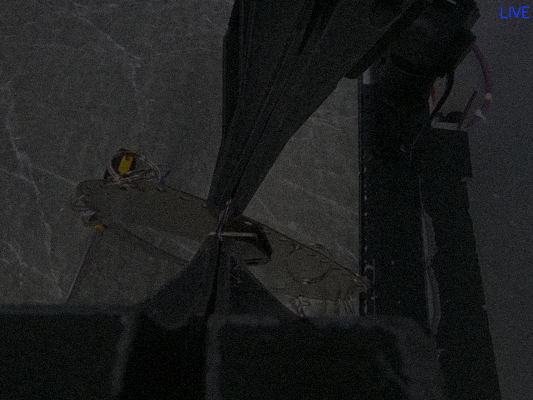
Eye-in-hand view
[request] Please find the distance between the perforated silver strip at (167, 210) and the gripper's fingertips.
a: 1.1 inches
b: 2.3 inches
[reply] a: 1.1 inches
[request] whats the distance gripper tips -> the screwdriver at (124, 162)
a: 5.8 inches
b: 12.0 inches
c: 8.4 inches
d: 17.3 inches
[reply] b: 12.0 inches
